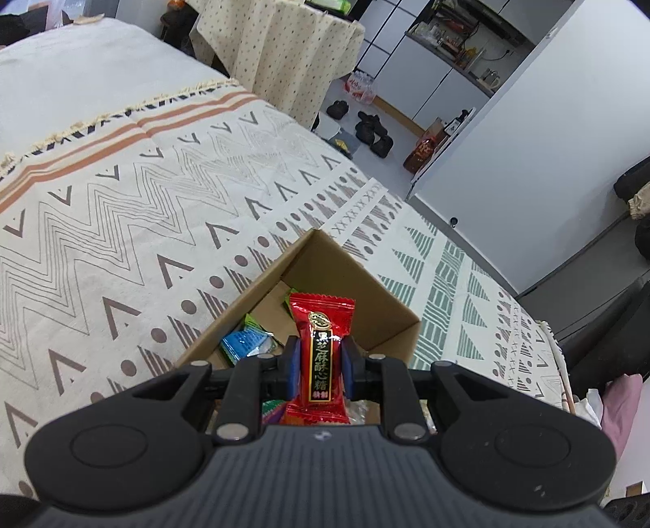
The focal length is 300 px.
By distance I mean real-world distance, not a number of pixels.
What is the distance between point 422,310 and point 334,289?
206 millimetres

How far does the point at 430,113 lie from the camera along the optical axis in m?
2.17

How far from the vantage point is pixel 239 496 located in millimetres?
40

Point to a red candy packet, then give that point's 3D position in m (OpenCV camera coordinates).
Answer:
[321, 349], at (0.000, 0.035, 0.133)

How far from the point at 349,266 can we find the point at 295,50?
67.9 cm

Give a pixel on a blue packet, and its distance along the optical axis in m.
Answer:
(243, 343), 0.259 m

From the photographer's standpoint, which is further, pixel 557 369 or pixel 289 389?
pixel 557 369

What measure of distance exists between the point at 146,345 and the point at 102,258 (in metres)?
0.11

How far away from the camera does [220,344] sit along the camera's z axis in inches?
10.57

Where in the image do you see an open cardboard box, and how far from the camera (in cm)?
(378, 292), 29.9 cm

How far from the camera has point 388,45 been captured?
2296mm

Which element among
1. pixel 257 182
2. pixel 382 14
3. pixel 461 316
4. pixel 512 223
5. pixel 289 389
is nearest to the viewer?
pixel 289 389

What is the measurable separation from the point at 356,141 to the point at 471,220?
80.7cm

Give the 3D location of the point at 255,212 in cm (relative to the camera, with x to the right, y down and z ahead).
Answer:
(-9.2, -8.2, 41.0)

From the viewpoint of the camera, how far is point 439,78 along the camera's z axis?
1953 mm

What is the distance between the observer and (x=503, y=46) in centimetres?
178.0

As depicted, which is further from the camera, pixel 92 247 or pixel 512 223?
pixel 512 223

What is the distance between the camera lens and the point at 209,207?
1.227 feet

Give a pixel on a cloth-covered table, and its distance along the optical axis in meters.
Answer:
(276, 53), 0.631 meters

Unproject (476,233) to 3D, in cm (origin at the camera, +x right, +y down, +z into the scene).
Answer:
(84.2, -20.3, 148.4)

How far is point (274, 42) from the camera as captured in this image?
23.82 inches
